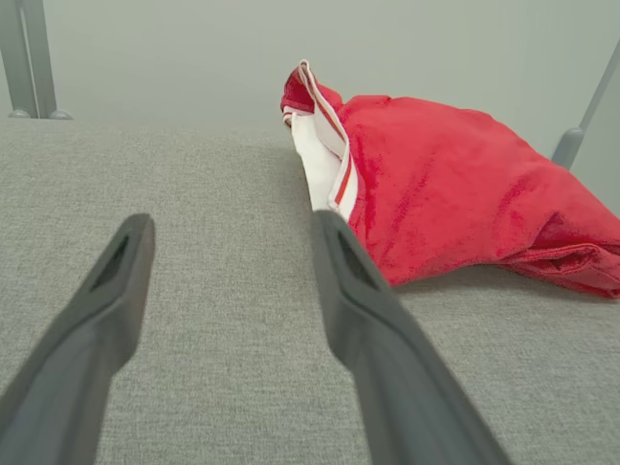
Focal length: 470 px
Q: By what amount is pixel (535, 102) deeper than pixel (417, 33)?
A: 115 millimeters.
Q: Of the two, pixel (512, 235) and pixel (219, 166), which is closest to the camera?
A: Pixel (512, 235).
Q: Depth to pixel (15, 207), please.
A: 287 millimeters.
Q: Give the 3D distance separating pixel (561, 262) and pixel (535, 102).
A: 668 millimeters.
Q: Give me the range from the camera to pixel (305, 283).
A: 278 millimeters.
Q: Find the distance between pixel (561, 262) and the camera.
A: 308 millimeters.
